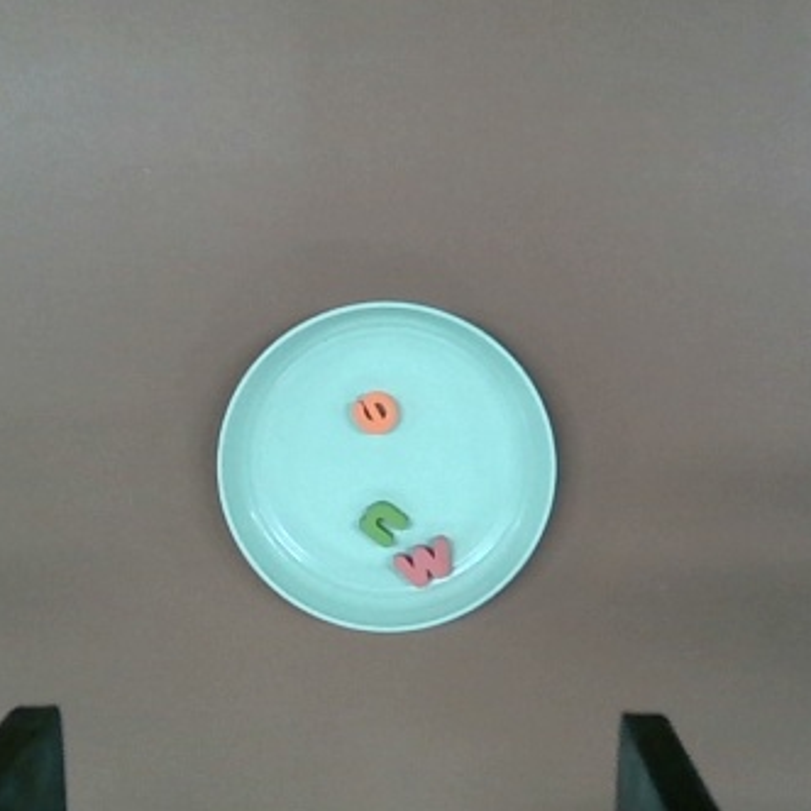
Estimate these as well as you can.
The green plate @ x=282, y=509: how far in front of the fingers, along the direction the hand points?
A. 41.0cm B. 79.1cm
-> A. 41.0cm
Tell me the sideways distance I'd have to cover to line up with the green plate.
A. left: 6.4cm B. right: 6.4cm
-> A. left: 6.4cm
